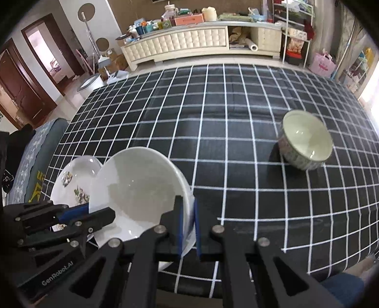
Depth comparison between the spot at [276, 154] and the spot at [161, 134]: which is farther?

The spot at [161, 134].

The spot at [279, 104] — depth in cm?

29.0 centimeters.

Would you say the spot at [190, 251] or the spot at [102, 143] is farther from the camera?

The spot at [102, 143].

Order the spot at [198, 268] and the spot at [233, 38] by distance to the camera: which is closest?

The spot at [198, 268].

